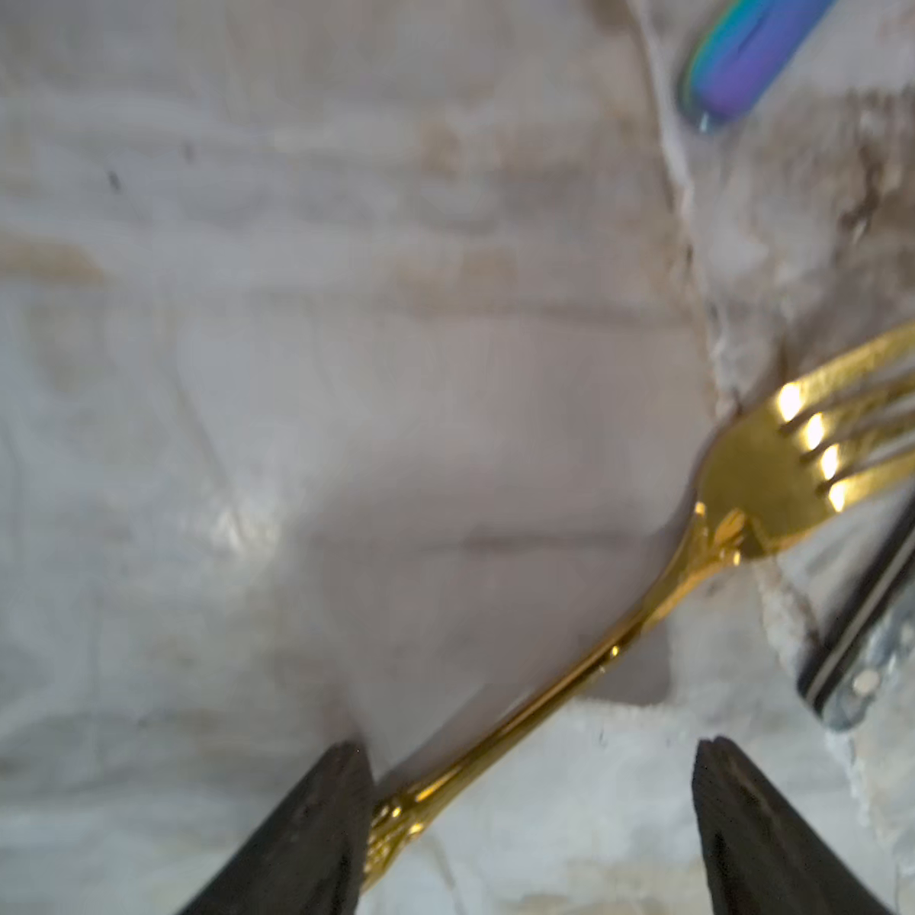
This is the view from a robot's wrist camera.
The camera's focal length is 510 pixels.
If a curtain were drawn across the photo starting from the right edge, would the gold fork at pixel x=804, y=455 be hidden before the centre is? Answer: Yes
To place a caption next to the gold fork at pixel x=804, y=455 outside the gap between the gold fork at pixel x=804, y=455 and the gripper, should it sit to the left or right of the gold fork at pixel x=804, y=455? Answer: Right
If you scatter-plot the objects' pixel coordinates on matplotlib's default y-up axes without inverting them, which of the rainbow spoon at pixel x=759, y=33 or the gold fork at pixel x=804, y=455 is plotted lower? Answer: The rainbow spoon
